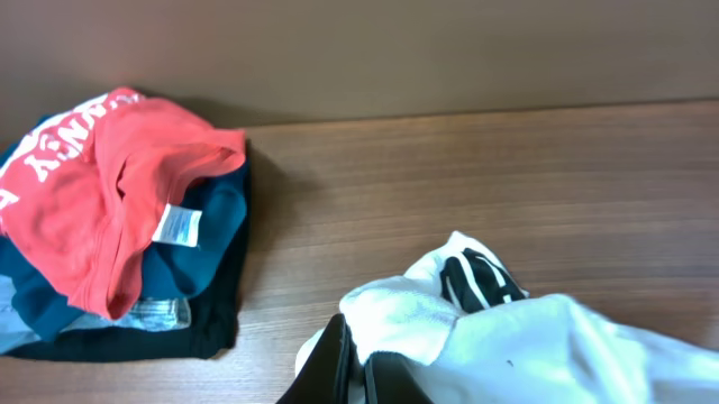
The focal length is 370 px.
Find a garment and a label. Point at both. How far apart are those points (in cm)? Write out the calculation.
Garment: at (120, 152), depth ≈ 31.9 cm
Label: at (178, 228), depth ≈ 33.4 cm
Gap across the image ≈ 8.1 cm
Depth gap = 33.4 − 31.9 = 1.5 cm
Total distance = √(gap across the image² + depth gap²) = √(8.1² + 1.5²) = 8.2 cm
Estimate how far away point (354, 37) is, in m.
0.37
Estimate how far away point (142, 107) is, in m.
0.36
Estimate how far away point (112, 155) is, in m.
0.32
